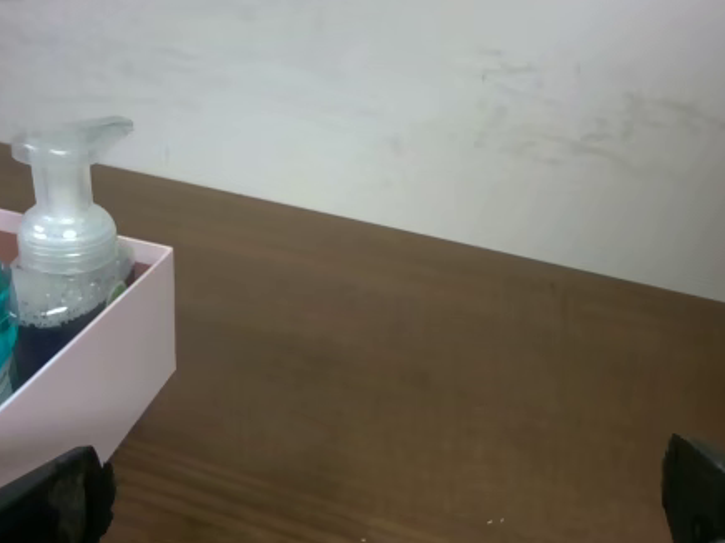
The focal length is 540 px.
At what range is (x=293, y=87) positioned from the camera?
57.5 centimetres

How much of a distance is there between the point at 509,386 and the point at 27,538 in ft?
1.21

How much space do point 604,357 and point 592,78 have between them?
0.27 meters

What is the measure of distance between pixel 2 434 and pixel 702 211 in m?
0.61

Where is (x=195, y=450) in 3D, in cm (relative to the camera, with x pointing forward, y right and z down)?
(30.6, -9.5, 10.3)

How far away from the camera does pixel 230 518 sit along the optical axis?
27.1cm

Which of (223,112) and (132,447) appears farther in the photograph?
(223,112)

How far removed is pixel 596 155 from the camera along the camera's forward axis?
0.55 meters

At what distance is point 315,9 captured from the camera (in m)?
0.54

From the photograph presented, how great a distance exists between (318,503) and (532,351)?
24.0 centimetres

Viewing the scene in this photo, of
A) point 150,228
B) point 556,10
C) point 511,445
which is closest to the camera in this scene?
point 511,445

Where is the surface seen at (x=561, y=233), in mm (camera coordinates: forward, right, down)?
(592, 218, -42)

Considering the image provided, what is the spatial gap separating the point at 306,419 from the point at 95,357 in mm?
137

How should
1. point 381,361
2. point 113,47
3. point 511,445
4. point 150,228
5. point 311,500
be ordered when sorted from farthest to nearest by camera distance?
point 113,47 → point 150,228 → point 381,361 → point 511,445 → point 311,500

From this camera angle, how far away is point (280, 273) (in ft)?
1.63

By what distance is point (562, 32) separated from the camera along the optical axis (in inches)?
19.74

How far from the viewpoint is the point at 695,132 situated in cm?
51.9

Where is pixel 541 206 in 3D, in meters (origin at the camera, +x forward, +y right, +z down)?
(0.582, 0.193, -0.070)

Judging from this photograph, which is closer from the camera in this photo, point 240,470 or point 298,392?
point 240,470

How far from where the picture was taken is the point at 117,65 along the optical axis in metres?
0.60

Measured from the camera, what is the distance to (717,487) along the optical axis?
0.08 m

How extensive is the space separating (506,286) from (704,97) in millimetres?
254
